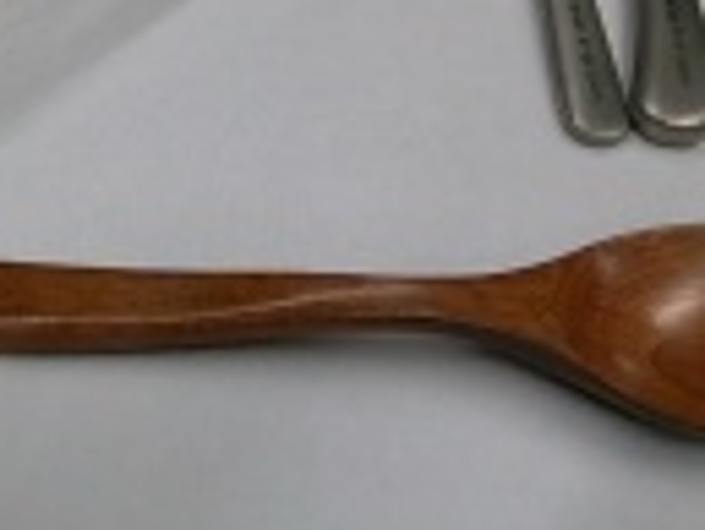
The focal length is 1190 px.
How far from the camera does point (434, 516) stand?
0.173 m

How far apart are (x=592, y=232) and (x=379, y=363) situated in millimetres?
50

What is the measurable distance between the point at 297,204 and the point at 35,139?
49mm

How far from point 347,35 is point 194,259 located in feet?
0.222

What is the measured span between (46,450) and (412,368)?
5.7cm

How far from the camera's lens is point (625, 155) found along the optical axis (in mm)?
227

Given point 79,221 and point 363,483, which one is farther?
point 79,221

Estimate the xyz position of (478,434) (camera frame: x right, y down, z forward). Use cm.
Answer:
(1.9, 2.6, 18.3)

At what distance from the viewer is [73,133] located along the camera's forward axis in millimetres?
215

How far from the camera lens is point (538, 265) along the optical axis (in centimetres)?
19.2

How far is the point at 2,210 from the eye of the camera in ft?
0.663

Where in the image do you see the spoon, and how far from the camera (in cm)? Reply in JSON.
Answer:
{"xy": [396, 314], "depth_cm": 18.5}

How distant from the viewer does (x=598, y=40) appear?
0.243 meters

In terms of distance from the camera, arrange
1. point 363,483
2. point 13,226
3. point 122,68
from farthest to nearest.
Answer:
point 122,68 → point 13,226 → point 363,483

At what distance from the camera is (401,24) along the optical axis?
0.246 m

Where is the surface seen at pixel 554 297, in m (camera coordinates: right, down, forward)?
(0.032, 0.005, 0.189)

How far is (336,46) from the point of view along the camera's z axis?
23.9 centimetres
